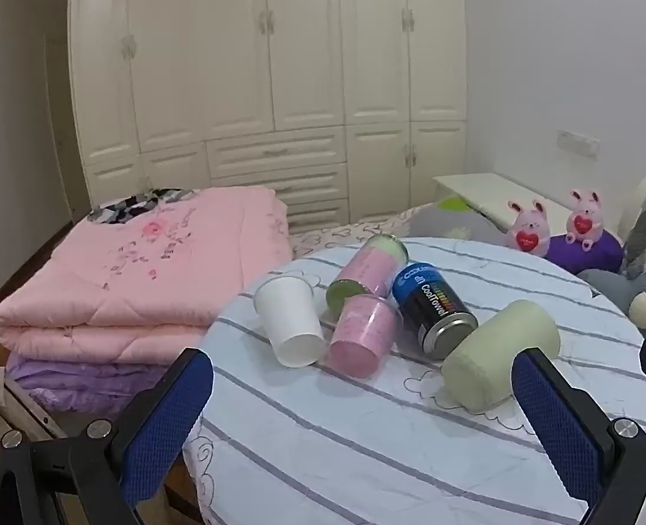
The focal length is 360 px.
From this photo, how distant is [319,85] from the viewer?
182.3cm

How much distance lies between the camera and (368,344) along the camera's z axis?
0.34m

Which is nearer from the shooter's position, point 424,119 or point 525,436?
point 525,436

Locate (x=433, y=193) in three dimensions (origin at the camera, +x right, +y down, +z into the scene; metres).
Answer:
(0.706, -0.438, 2.215)

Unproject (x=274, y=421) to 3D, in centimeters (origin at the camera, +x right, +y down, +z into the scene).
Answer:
(-4.8, 14.8, 31.4)

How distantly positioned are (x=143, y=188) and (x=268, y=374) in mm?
1884

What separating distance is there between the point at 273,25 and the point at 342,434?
1.96 meters

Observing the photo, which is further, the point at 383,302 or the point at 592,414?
the point at 383,302

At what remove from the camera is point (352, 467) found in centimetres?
26.2

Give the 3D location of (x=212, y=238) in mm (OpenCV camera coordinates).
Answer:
(-349, -72, 1107)

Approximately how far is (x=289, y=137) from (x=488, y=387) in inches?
73.59

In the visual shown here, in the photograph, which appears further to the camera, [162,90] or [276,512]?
[162,90]

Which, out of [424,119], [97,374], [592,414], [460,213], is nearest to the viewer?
[592,414]

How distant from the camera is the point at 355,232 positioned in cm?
175.8

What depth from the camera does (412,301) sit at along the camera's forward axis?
1.282ft

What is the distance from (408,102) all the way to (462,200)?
790 mm

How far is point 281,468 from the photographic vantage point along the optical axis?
10.44 inches

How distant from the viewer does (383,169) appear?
82.66 inches

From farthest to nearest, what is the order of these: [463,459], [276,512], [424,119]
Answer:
[424,119]
[463,459]
[276,512]

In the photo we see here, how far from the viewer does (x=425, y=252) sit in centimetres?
58.1

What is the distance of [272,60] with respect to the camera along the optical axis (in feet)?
5.63

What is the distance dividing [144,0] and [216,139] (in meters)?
0.95

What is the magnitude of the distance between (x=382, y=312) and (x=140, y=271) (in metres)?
0.80
